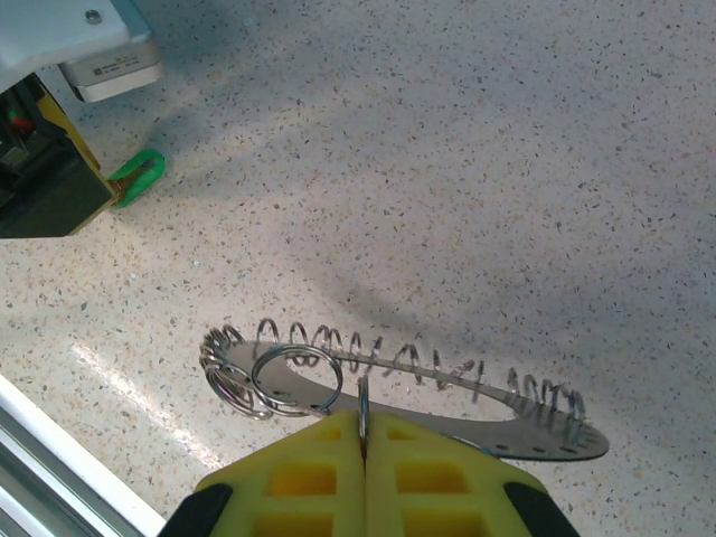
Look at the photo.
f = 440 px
If I'm looking through this camera, how far away is the green tag at (140, 178)?
A) 27.6cm
B) 39.8cm
C) 19.1cm
A
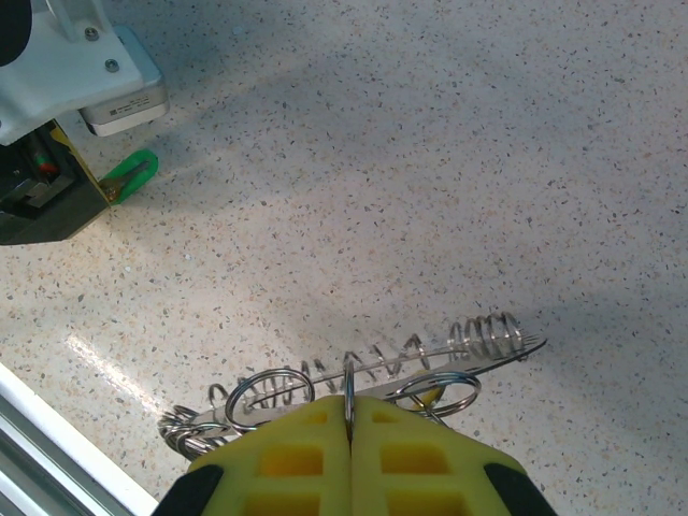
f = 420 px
If I'm looking through this camera, how far away is the green tag at (129, 172)?
A) 28.6cm
B) 58.2cm
C) 40.8cm
D) 20.0cm
A
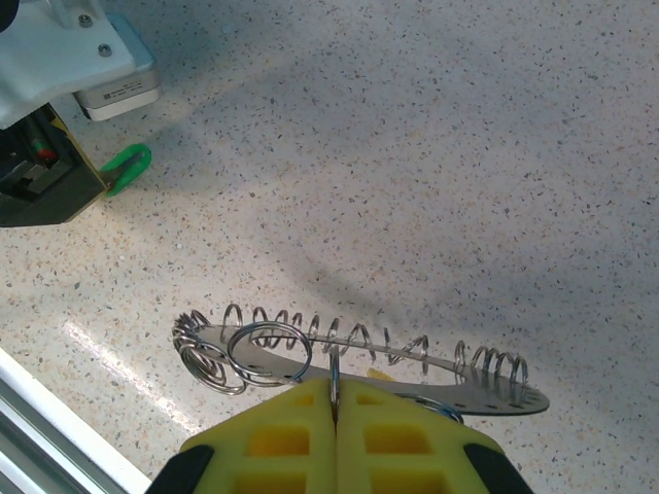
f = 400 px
If I'm looking through this camera, how far away is the spot at pixel (621, 331)?
A) 7.6cm
B) 50.9cm
C) 27.0cm
D) 14.4cm
C
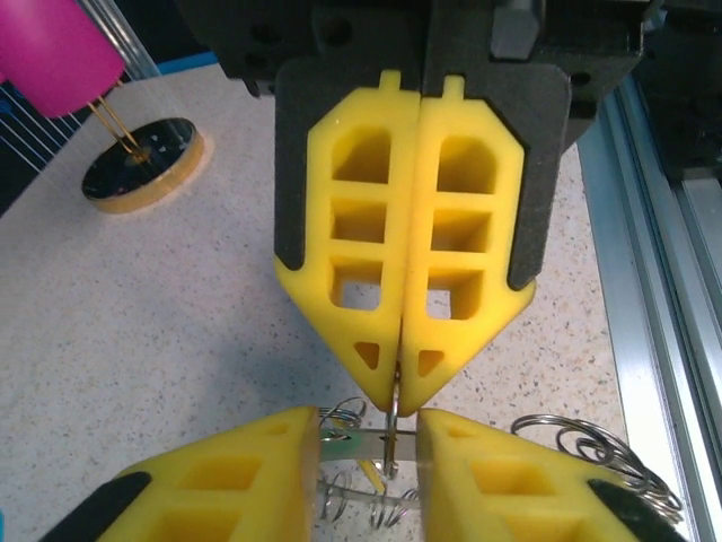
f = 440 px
If I'm looking through this camera, how far away is the spot at pixel (251, 386)?
A) 46.0cm
B) 31.4cm
B
